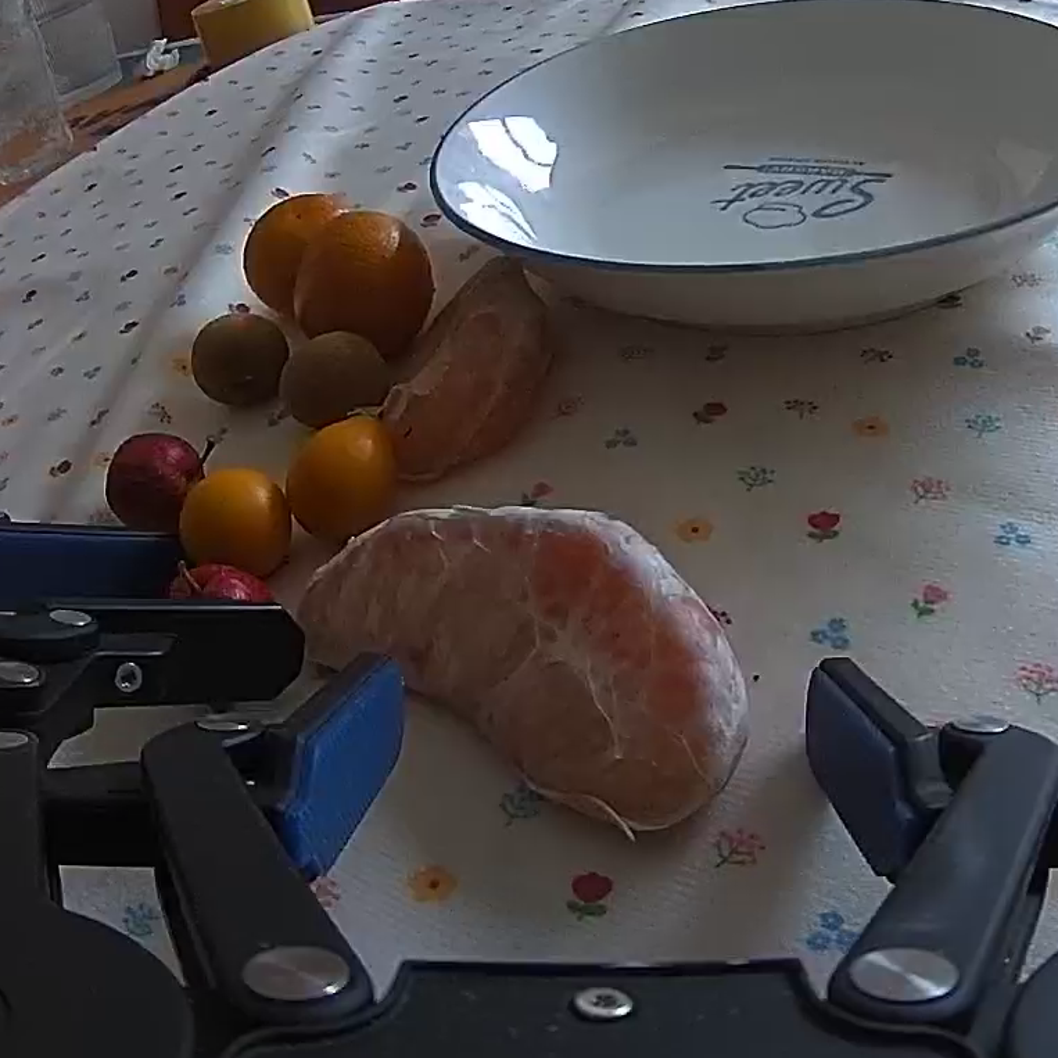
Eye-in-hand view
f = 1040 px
Q1. Grasp planning: width of the large peeled citrus segment? Use inches.
A1. Approximately 1.8 inches

Q2. How far into the scene is the large peeled citrus segment, counting from the camera? Use inches.
A2. Approximately 6.7 inches

Q3. How far off is the large peeled citrus segment at (559, 659) from the yellow tape roll at (254, 18)? Use inches.
A3. Approximately 23.5 inches

Q4. how far away is the yellow tape roll from the camera in this shot
Use inches.
A4. Approximately 24.7 inches

